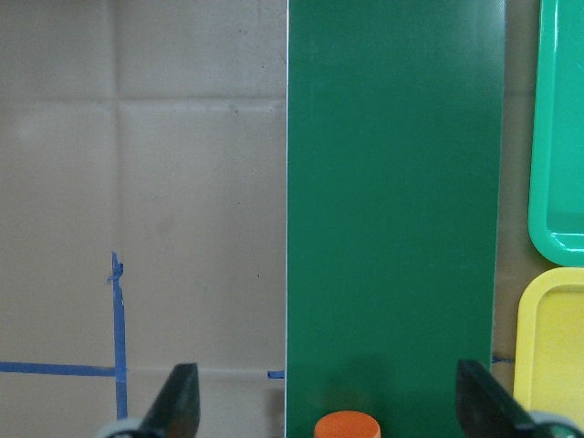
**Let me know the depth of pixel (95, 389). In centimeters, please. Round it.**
Approx. 40 centimeters

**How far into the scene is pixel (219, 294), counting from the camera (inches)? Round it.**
Approx. 15 inches

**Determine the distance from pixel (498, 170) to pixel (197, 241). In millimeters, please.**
Approx. 253 millimeters

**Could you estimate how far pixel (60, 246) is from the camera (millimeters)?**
Approx. 390 millimeters

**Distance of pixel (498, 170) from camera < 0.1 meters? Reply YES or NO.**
NO

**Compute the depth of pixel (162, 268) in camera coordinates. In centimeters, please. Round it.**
Approx. 39 centimeters

